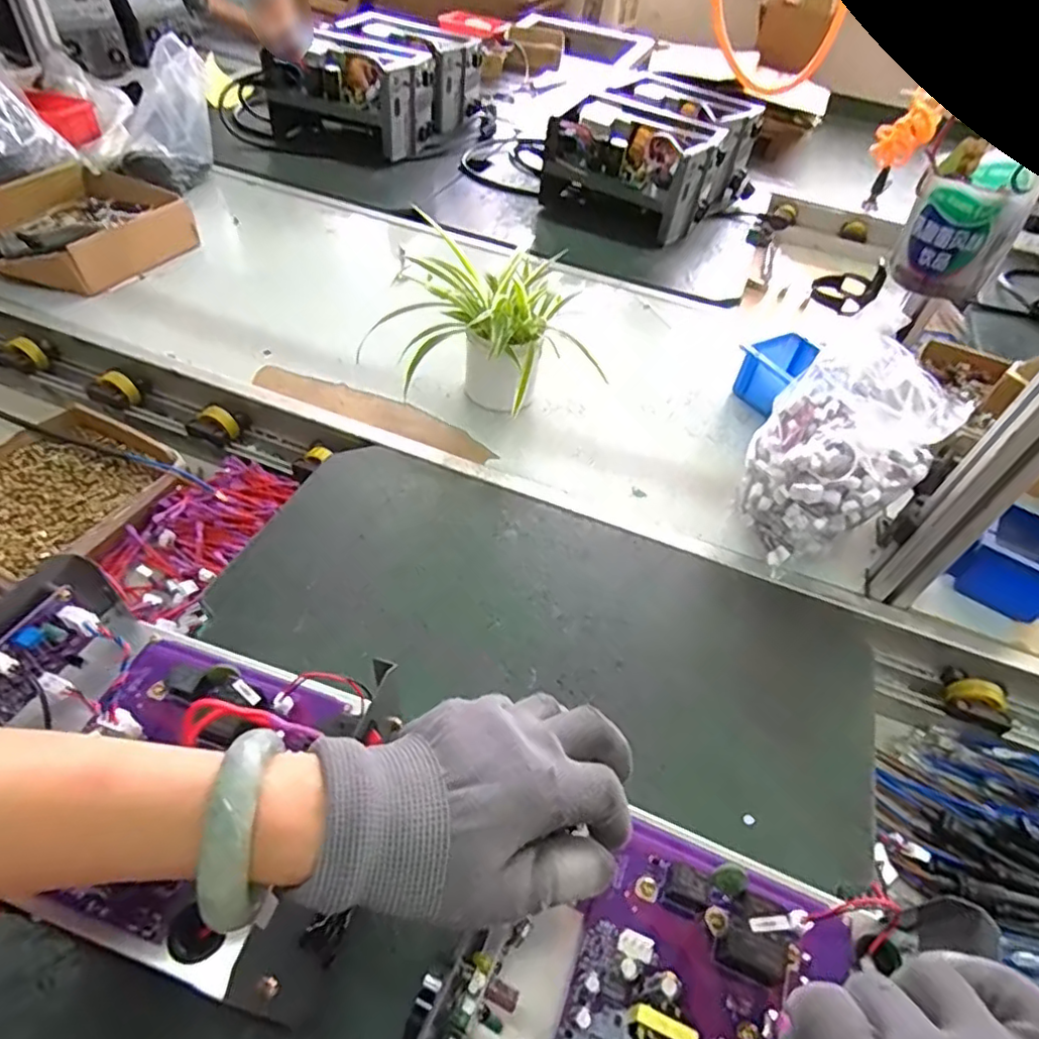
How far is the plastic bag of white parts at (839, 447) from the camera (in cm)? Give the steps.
Edge pixels: (928, 372), (768, 564)
Physical size ≈ 25.5 cm
Apparent size = sqrt((928 - 768)^2 + (564 - 372)^2) = 250 px
Focal length ≈ 630 px
Distance from the camera = focal length * physical size / apparent size = 630 * 25.5 / 250 = 64.3 cm
